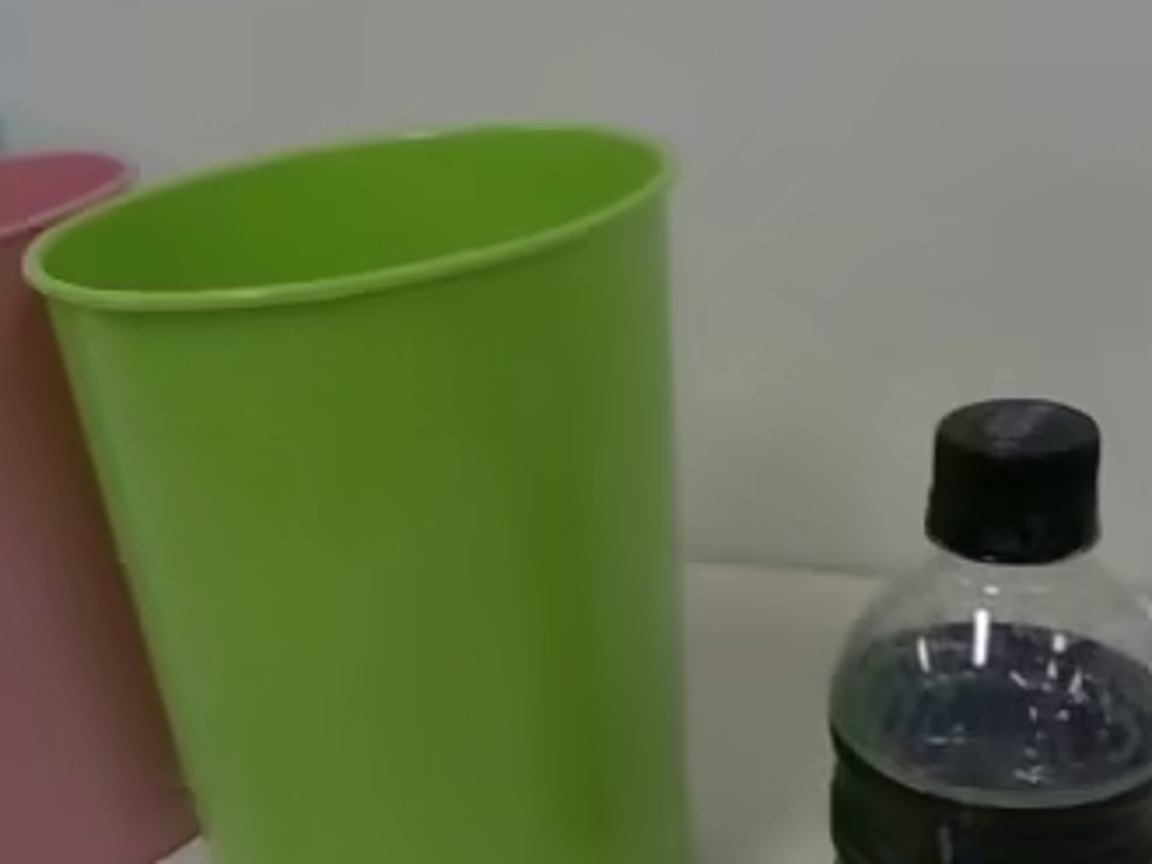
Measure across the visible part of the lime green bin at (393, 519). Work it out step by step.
Real size ≈ 13.7 cm
Edges: (144, 629), (672, 563)
Size in pixels = √((672 − 144)² + (629 − 563)²) = 532 px
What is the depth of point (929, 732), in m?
0.271
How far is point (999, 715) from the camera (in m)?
0.265
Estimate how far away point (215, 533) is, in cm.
31.0
